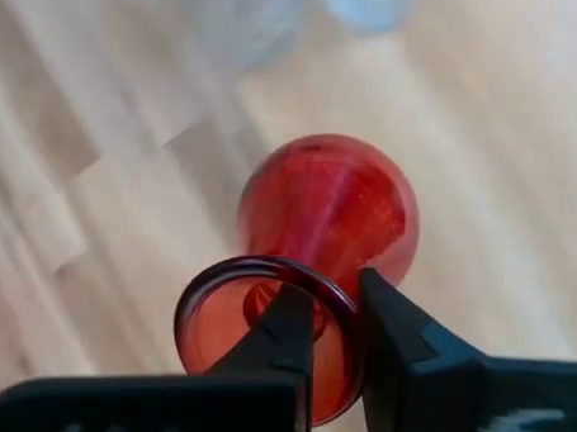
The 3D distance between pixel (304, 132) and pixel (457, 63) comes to 8.8 centimeters.
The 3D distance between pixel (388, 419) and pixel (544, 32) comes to 22.6 centimeters.
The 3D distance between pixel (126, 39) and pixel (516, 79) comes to 25.3 centimeters.
